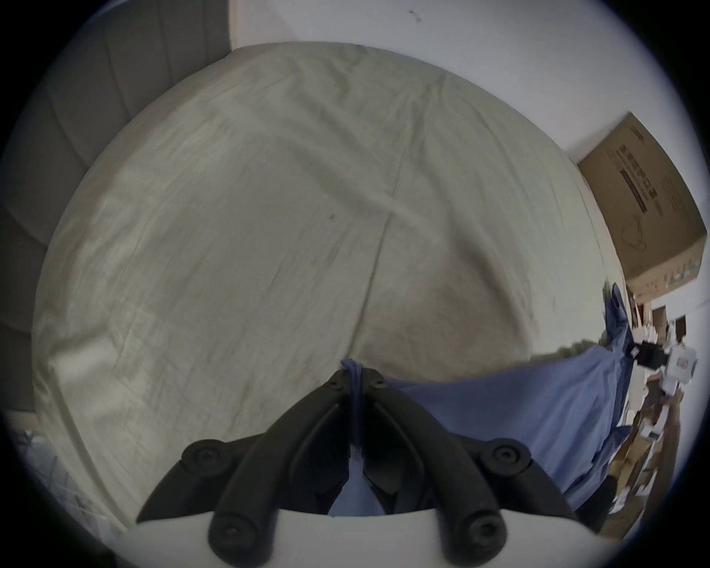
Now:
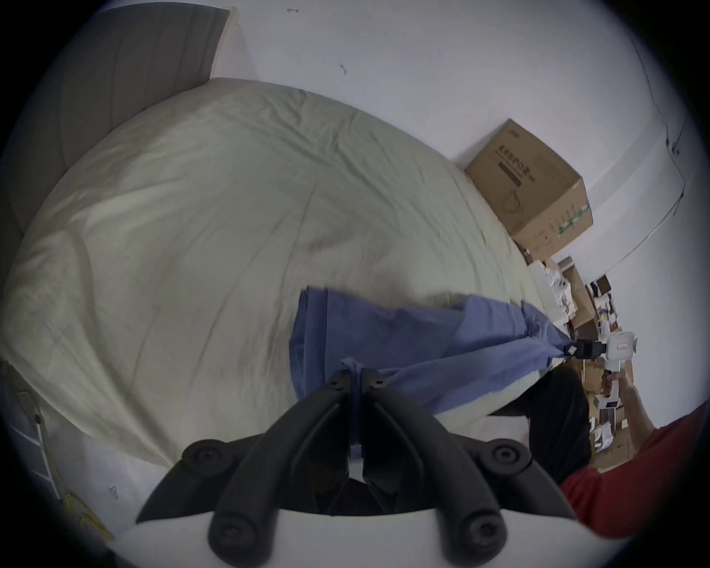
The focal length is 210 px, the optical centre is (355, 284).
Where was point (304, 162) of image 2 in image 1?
[336, 240]
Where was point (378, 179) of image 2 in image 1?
[512, 254]
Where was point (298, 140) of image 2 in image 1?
[333, 146]
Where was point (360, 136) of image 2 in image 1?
[462, 118]
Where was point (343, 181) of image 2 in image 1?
[439, 301]
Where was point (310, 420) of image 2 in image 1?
on the gripper
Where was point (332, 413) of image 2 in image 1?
on the gripper
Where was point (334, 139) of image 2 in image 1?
[419, 130]
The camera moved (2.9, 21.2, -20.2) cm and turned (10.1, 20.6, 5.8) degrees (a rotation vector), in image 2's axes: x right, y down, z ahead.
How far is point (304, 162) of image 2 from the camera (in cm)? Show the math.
Match in image 1: (336, 240)
Lens distortion: too large to triangulate
Depth ≈ 32.3 cm
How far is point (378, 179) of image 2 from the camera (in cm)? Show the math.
Match in image 1: (512, 254)
Lens distortion: too large to triangulate
Depth ≈ 40.4 cm
